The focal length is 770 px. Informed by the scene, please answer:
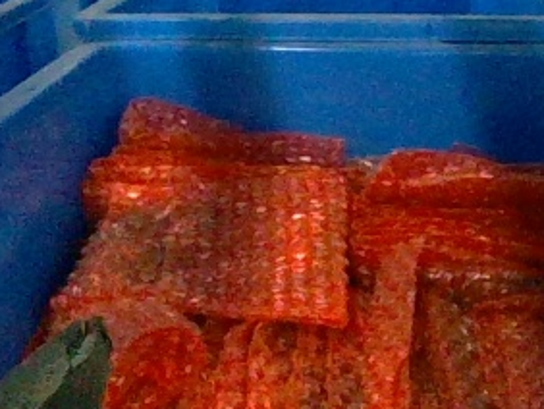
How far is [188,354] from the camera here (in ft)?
1.036

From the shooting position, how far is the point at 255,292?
13.95 inches

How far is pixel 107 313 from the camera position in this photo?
34.8cm

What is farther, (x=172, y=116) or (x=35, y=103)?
(x=172, y=116)

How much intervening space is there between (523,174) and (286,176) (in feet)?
0.427

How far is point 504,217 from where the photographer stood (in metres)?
0.410

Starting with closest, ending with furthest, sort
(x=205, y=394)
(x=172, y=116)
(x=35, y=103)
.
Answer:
(x=205, y=394) → (x=35, y=103) → (x=172, y=116)

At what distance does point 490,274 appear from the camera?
1.285 ft

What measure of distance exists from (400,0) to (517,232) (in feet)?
1.897

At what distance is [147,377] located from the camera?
1.008 ft

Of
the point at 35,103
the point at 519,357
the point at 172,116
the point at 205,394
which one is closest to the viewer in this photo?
the point at 205,394

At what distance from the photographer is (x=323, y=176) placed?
1.418 feet

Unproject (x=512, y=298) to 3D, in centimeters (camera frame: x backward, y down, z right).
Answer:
(-38.5, 4.8, 12.1)

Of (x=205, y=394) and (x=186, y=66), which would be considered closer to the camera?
(x=205, y=394)

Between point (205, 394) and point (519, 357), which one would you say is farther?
point (519, 357)

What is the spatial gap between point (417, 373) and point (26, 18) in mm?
466

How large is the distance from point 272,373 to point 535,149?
10.64 inches

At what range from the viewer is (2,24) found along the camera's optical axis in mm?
604

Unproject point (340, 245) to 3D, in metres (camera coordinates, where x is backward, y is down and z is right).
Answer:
(-0.378, 0.020, 0.034)

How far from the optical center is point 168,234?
15.85 inches

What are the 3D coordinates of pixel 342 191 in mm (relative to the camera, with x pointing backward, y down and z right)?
(-418, -7, 38)

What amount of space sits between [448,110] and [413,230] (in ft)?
0.426

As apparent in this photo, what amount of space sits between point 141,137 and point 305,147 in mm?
97
